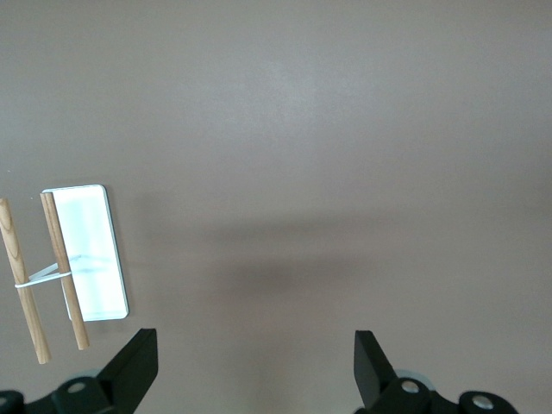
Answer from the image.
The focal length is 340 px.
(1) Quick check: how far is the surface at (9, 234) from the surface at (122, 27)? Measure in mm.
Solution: 340
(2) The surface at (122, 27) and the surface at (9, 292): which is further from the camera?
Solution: surface at (9, 292)
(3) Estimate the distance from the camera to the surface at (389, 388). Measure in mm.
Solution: 106
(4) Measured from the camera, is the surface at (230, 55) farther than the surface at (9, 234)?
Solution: Yes.
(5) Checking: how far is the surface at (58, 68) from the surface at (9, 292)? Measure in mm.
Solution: 401
